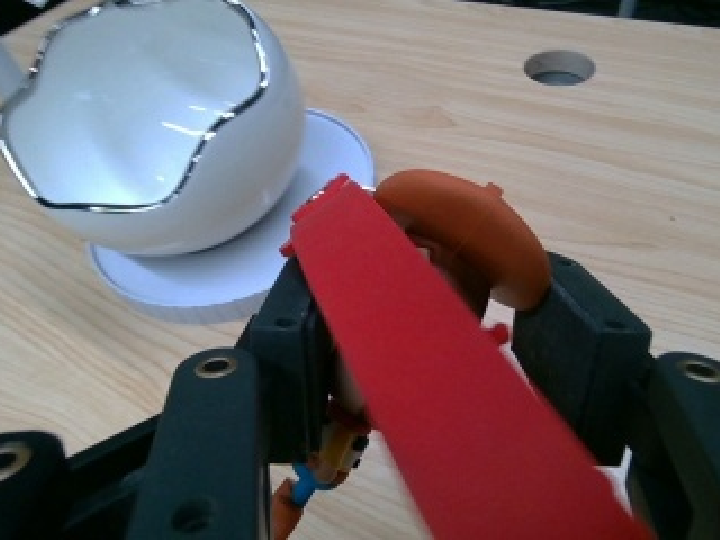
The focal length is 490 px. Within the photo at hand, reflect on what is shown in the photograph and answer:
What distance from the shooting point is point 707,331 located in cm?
20.3

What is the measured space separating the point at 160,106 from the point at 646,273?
0.264 metres

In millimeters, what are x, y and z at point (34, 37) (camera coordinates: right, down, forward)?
(-329, -237, 513)

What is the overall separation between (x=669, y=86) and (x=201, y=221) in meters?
0.309

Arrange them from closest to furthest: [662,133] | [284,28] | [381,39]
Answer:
[662,133], [381,39], [284,28]

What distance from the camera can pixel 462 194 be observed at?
0.080 m

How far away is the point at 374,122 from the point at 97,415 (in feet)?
0.777

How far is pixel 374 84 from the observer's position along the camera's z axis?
366mm

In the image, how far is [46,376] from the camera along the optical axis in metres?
0.244

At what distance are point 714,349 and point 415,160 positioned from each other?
187mm

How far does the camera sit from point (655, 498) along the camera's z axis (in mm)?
62

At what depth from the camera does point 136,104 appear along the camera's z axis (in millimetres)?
274

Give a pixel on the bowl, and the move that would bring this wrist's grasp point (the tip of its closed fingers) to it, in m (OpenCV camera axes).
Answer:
(142, 124), offset (-0.132, -0.087, 0.157)

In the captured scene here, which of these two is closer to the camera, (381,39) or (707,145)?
(707,145)

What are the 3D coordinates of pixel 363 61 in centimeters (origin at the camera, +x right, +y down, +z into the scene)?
(0.3, -16.6, 38.9)

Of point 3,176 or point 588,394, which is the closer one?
point 588,394

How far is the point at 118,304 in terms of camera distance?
10.49 inches

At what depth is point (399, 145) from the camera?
315 millimetres
